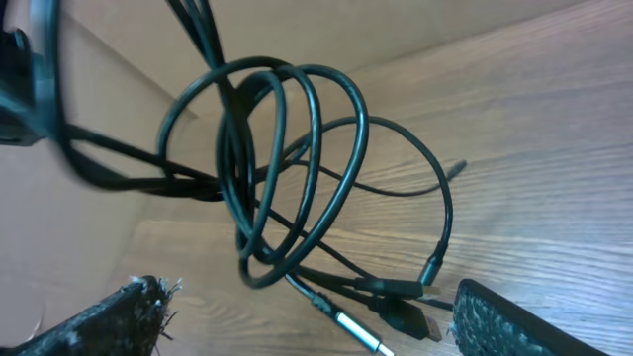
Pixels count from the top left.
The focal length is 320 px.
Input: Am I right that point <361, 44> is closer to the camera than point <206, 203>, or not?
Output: Yep
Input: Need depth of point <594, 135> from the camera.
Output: About 38.4 cm
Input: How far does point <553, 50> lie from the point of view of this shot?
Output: About 46.9 cm
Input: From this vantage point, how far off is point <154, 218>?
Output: About 93.7 cm
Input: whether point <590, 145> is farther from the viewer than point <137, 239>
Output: Nope
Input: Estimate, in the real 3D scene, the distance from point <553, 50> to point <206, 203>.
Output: About 75.7 cm
